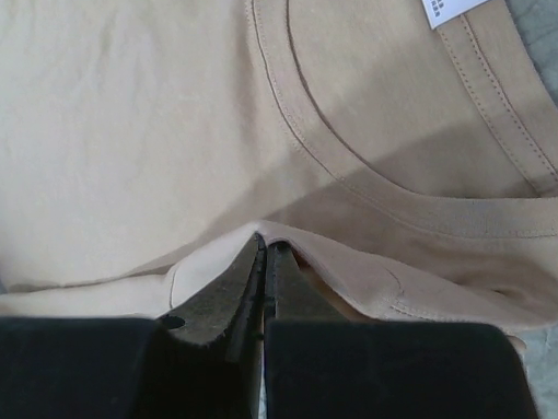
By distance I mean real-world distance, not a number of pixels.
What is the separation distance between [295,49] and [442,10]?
0.244 ft

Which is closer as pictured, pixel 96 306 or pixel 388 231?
pixel 388 231

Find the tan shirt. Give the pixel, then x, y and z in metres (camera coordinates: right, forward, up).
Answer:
[271, 208], at (-0.004, 0.264, 0.001)

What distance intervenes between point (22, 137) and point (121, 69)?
182 mm

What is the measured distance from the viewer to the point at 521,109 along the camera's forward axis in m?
0.17

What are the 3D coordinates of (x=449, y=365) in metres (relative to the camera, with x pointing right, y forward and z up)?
(0.013, 0.032, -0.011)

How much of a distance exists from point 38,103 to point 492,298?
0.37 metres

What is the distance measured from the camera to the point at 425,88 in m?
0.18

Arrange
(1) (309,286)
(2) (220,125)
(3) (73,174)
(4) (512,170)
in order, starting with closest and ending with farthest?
(1) (309,286), (4) (512,170), (2) (220,125), (3) (73,174)

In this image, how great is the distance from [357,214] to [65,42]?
0.25 metres

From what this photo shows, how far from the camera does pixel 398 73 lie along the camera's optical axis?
0.621ft

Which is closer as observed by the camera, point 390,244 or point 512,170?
point 512,170

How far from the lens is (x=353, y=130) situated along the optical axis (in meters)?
0.21

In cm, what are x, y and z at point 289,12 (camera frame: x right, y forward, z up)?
(0.5, 20.7, 9.7)

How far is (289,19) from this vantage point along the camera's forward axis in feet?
0.68

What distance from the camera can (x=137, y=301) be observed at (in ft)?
1.24

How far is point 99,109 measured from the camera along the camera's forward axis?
12.66 inches

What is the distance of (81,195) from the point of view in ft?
1.26
